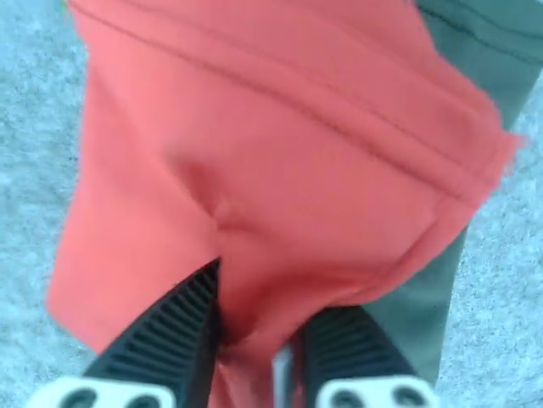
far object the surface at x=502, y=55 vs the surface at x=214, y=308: The surface at x=502, y=55
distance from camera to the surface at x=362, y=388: 7.4 centimeters
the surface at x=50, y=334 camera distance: 19.7 centimeters
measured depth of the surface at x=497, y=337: 19.9 centimeters
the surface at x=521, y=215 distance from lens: 17.9 centimeters
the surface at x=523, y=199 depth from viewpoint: 17.7 centimeters
